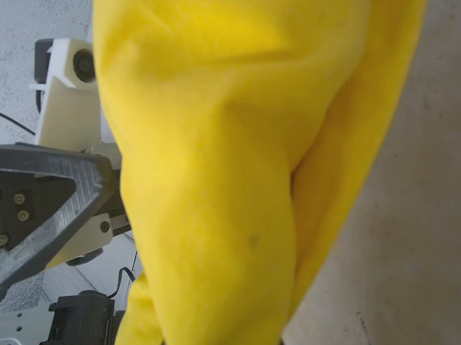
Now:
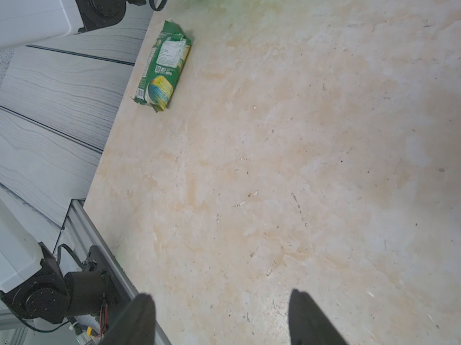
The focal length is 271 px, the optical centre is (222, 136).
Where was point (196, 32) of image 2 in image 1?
hidden
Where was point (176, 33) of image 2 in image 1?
hidden
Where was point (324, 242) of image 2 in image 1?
out of view
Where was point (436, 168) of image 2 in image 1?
out of view
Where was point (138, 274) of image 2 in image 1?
hidden
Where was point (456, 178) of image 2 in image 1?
out of view
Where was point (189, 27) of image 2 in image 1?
hidden
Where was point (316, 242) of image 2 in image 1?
out of view
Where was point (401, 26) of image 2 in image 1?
out of view
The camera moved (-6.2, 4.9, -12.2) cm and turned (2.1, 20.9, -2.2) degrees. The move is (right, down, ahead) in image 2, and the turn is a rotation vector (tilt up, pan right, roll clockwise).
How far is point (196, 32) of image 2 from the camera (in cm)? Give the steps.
In image 1: hidden, so can't triangulate
Depth ≈ 48.5 cm
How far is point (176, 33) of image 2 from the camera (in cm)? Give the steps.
In image 1: hidden, so can't triangulate
Depth ≈ 49.7 cm
